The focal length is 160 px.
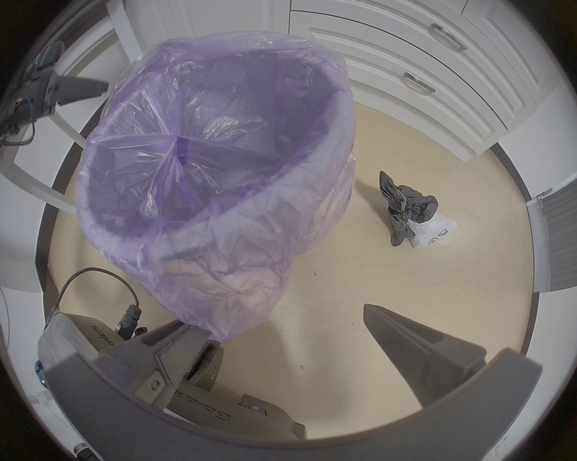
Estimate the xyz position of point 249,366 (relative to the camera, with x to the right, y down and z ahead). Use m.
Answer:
(-0.076, 0.265, 0.239)

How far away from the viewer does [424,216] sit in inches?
8.26

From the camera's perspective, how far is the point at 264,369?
9.42 inches

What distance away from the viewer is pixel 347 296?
279 millimetres

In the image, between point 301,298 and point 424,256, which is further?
point 424,256

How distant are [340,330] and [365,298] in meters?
0.080

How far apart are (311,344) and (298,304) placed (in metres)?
0.085

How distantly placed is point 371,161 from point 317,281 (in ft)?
1.081

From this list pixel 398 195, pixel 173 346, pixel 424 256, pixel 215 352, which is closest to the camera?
pixel 173 346

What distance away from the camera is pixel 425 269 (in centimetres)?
29.8

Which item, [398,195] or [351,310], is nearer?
[398,195]

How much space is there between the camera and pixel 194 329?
6.0 centimetres

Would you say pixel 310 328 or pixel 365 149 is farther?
pixel 365 149

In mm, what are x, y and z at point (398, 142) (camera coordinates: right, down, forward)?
(344, -277, 387)

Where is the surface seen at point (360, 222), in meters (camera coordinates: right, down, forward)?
(0.154, -0.018, 0.317)

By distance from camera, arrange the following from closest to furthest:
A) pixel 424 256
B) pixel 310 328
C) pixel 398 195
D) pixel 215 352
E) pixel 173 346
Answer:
pixel 173 346
pixel 215 352
pixel 398 195
pixel 310 328
pixel 424 256

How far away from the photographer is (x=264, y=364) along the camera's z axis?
24.1cm

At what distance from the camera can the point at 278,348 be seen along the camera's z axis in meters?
0.251

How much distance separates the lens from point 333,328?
0.863 feet

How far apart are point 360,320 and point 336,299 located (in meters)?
0.070

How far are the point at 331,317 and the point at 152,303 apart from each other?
14.91 inches

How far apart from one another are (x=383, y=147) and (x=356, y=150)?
101mm

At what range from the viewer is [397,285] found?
0.286 meters
